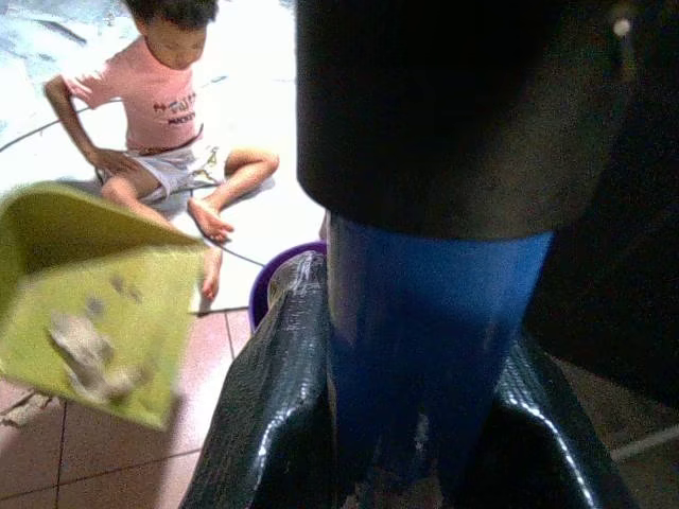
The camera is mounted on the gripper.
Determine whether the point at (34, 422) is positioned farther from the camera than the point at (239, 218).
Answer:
no
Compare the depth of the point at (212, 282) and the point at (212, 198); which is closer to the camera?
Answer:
the point at (212, 282)
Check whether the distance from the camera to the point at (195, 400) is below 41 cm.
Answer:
no
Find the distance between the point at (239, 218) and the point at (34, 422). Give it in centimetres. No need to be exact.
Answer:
61 cm
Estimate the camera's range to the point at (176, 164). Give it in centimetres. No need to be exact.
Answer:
114 cm
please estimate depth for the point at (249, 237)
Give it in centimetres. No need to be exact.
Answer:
111 cm
